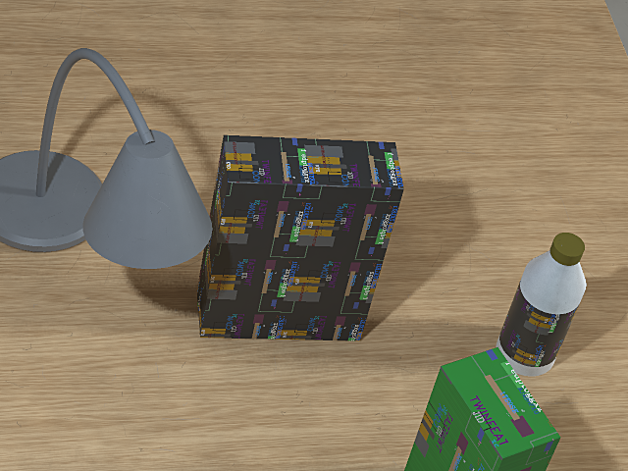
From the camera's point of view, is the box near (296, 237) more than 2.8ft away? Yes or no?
yes
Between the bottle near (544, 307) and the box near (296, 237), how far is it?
approximately 0.8ft
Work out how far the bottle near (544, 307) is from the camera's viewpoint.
approximately 5.3ft
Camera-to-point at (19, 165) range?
approximately 5.7ft
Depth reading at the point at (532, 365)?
approximately 5.5ft
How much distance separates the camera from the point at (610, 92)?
approximately 6.6ft
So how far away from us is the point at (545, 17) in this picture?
approximately 6.8ft
